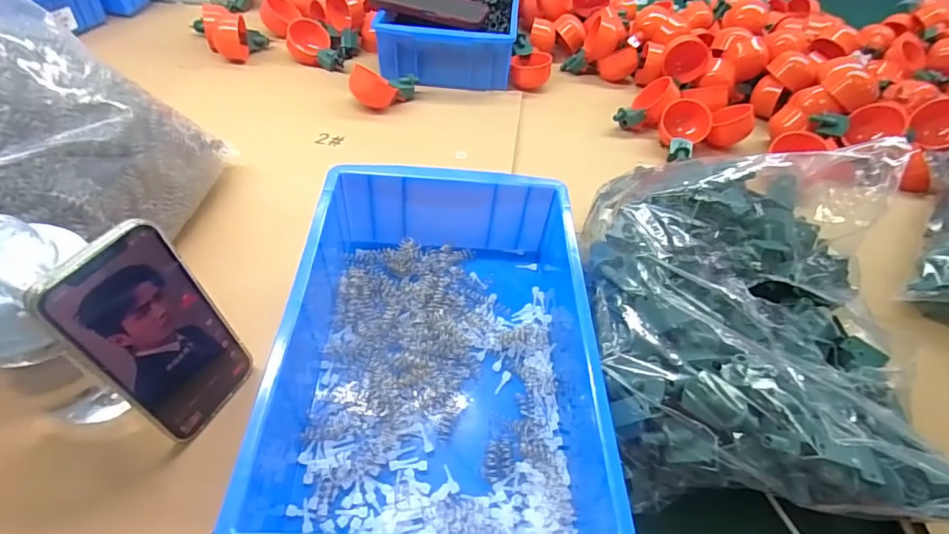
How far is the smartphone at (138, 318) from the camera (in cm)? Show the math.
Edge pixels: (73, 256), (217, 414)
Actual span parallel to the image plane ≈ 13.4 cm
Span in the image = √((217 − 73)² + (414 − 256)²) = 214 px
Focal length ≈ 480 px
Depth = focal length × actual span / span in the image = 480 × 13.4 / 214 = 30.1 cm
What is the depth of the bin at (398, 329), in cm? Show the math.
Edge pixels: (213, 531), (634, 531)
Actual span parallel to the image plane ≈ 30.9 cm
Span in the image = 634 − 213 = 421 px
Depth = focal length × actual span / span in the image = 480 × 30.9 / 421 = 35.2 cm
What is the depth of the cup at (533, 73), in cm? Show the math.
Edge pixels: (510, 70), (551, 70)
Actual span parallel to the image plane ≈ 6.4 cm
Span in the image = 551 − 510 = 41 px
Depth = focal length × actual span / span in the image = 480 × 6.4 / 41 = 74.9 cm
